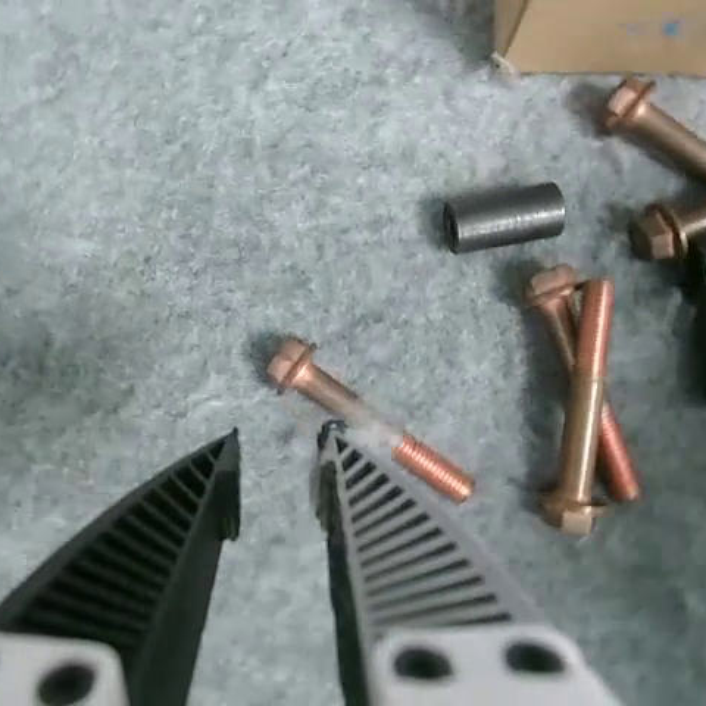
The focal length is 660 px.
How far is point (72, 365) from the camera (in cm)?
22.6
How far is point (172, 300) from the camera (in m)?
0.23
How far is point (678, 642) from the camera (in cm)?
19.8
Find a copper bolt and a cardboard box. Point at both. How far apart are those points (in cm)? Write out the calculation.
Copper bolt: at (293, 371), depth: about 20.7 cm
Cardboard box: at (542, 36), depth: about 20.9 cm
Gap across the image: about 13.1 cm
Depth gap = 20.9 - 20.7 = 0.2 cm
Distance = sqrt(gap across the image^2 + depth gap^2) = sqrt(13.1^2 + 0.2^2) = 13.1 cm
